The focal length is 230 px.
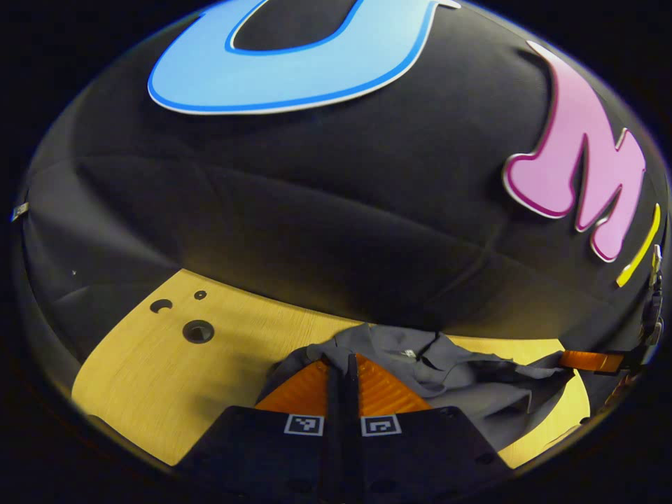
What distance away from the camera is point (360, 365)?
0.118 m

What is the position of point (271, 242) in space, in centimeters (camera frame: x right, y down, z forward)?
(-7.8, -1.3, 26.4)

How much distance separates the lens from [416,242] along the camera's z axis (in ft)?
0.732

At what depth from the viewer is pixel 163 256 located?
0.361 metres

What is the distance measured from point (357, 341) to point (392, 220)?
21.8cm

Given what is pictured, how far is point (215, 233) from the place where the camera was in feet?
0.894

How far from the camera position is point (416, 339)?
34.1 centimetres

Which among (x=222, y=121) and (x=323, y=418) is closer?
(x=323, y=418)

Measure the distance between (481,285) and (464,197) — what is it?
152 millimetres

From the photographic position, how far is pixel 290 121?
15.8 cm

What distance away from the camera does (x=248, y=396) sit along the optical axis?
0.212 m

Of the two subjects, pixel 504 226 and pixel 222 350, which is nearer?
pixel 504 226

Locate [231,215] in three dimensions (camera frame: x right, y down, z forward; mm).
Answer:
(-124, -49, 243)

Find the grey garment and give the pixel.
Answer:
(457,385)

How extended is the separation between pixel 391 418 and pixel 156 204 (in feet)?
1.241

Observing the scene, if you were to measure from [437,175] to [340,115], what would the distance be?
0.101m

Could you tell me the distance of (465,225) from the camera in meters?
0.196

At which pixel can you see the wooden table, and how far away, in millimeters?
[177, 371], 206 millimeters

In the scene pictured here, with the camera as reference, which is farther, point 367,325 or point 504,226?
point 367,325
